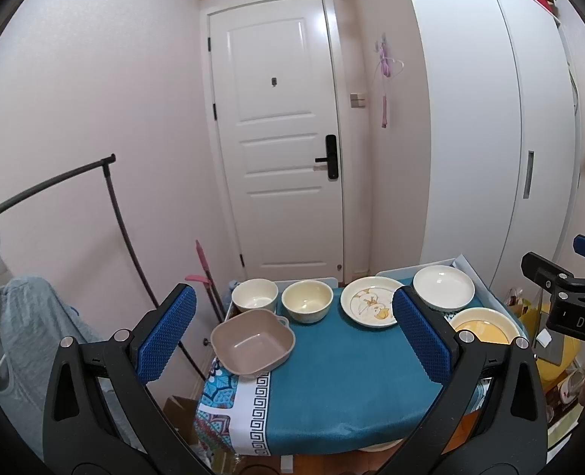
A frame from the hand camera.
The white bowl at (255, 296) and the yellow duck plate at (484, 327) are 62.5 cm apart.
Pixel (362, 33) and the teal cloth at (333, 382) are 152.6 cm apart.
The white door at (276, 140) and the duck-pattern plate at (373, 301) are 108.2 cm apart.
